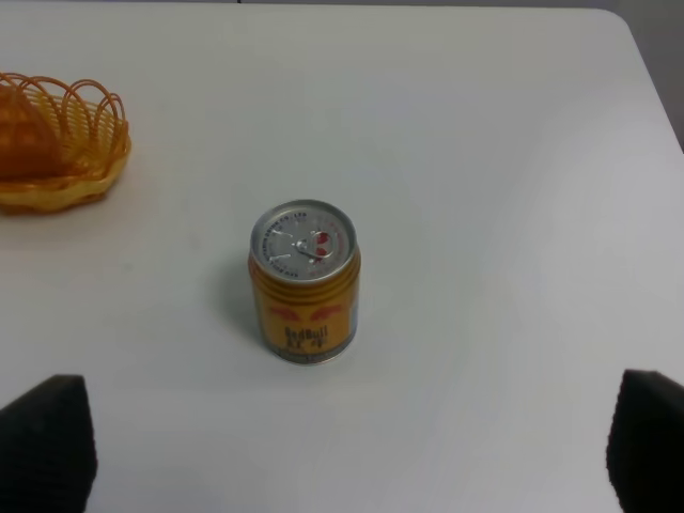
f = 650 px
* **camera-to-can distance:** 14.0 inches
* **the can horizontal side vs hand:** left
